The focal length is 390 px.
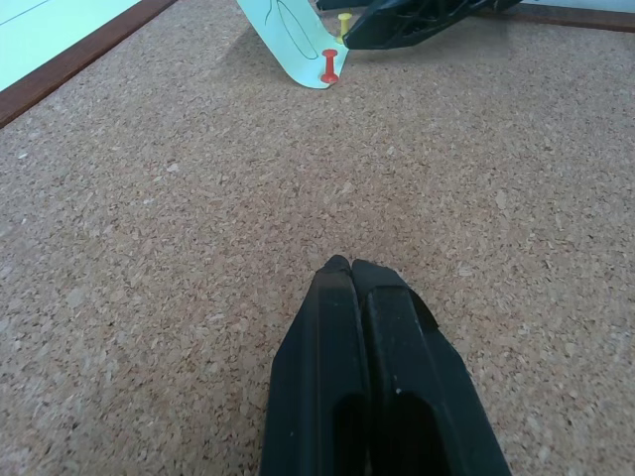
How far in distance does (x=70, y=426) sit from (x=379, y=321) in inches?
2.91

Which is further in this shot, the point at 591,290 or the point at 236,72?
the point at 236,72

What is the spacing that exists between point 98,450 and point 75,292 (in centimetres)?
4.4

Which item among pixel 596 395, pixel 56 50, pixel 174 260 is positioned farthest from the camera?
pixel 56 50

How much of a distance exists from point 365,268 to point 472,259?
0.037 metres

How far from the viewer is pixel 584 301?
105 mm

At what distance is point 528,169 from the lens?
13.8 cm

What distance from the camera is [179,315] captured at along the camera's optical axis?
4.10 inches

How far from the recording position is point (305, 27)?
18.5 cm

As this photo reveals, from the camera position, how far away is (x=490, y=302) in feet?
0.345

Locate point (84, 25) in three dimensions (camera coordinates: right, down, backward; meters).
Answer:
(-0.146, -0.133, -0.246)

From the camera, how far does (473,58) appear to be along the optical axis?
187mm

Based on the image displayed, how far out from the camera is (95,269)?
114 mm

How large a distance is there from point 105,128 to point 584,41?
0.750 ft

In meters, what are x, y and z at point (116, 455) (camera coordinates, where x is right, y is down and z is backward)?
(-0.043, 0.047, -0.084)

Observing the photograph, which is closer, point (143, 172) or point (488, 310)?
point (488, 310)

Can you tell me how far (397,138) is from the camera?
0.149 metres

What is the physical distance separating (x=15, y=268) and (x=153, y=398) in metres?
0.062

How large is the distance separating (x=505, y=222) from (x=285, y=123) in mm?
89

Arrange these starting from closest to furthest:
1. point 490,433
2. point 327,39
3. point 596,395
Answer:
point 490,433 < point 596,395 < point 327,39

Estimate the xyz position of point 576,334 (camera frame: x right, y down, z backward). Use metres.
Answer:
(0.066, 0.025, -0.099)

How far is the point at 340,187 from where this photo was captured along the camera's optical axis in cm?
13.3

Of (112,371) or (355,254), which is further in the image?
(355,254)
